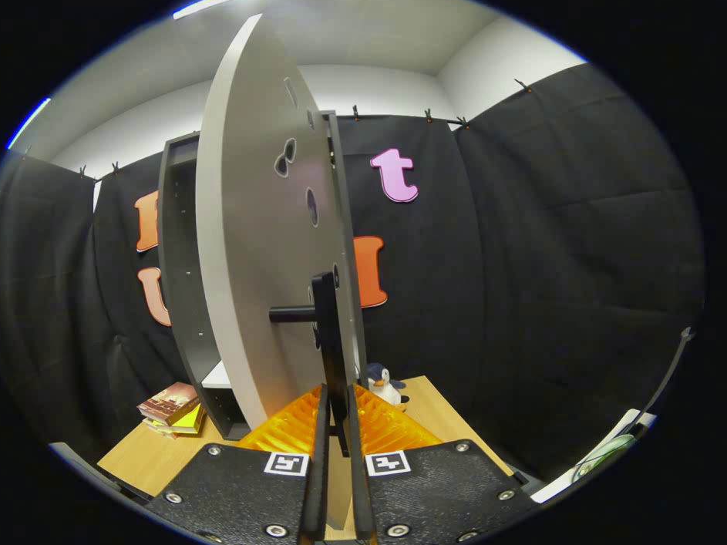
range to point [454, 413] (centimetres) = 20.2
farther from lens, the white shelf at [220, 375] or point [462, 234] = point [462, 234]
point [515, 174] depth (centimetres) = 27.2
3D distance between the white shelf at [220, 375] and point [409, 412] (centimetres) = 18.9
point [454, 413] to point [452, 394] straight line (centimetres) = 16.4
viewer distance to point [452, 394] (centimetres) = 34.4
